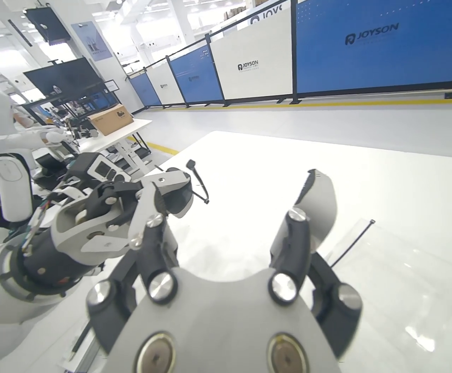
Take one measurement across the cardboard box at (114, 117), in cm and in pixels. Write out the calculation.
Physical size ~ 29.9 cm
Edge pixels: (95, 127), (127, 111)
Size in the image = sqrt((127 - 95)**2 + (127 - 111)**2) = 36 px
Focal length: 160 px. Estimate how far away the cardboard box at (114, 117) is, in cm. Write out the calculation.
Distance from the camera = focal length * physical size / size in the image = 160 * 29.9 / 36 = 132.9 cm
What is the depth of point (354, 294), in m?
0.064
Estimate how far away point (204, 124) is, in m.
2.568
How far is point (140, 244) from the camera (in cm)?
7.4
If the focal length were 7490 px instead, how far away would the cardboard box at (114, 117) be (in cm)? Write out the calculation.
Distance from the camera = focal length * physical size / size in the image = 7490 * 29.9 / 36 = 6220.9 cm
